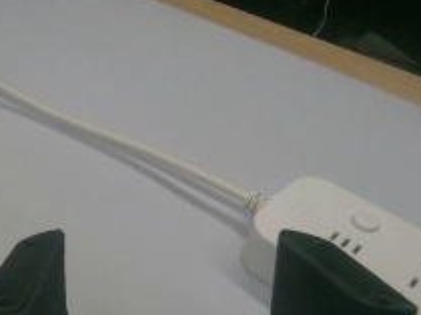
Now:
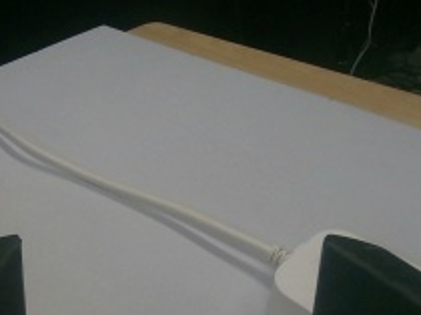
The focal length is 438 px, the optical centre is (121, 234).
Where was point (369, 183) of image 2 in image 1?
[341, 140]
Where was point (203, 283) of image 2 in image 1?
[176, 229]
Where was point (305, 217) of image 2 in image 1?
[279, 169]
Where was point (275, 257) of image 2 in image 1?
[252, 204]
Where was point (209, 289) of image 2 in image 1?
[182, 235]
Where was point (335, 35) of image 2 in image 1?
[293, 13]
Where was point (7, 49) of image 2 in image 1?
out of view
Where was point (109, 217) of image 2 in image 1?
[75, 159]
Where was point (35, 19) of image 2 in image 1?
out of view
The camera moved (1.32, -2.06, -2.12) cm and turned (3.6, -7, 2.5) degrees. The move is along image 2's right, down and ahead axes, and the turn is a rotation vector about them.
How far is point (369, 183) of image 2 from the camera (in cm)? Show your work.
In image 1: (341, 140)
Lens distortion: small
With the camera's turn undone = (341, 140) rotated by (-3.6, 7, -2.5) degrees = (405, 152)
Disparity in x = 405 − 369 = 36 px
Pixels from centre = 405 − 121 = 284 px
Depth = (focal length × move right − pixels from centre × move ahead) / disparity = (438 × 1.32 − 284 × (-2.12)) / 36 = (578.16 − (-602.08)) / 36 = 1180.24 / 36 = 32.8 cm
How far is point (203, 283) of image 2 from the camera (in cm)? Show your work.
In image 1: (176, 229)
Lens distortion: small
With the camera's turn undone = (176, 229) rotated by (-3.6, 7, -2.5) degrees = (232, 253)
Disparity in y = 253 − 283 = -30 px
Pixels from centre = 253 − 234 = 19 px
Depth = (focal length × move down − pixels from centre × move ahead) / disparity = (438 × (-2.06) − 19 × (-2.12)) / (-30) = (-902.28 − (-40.28)) / (-30) = -862 / (-30) = 28.7 cm
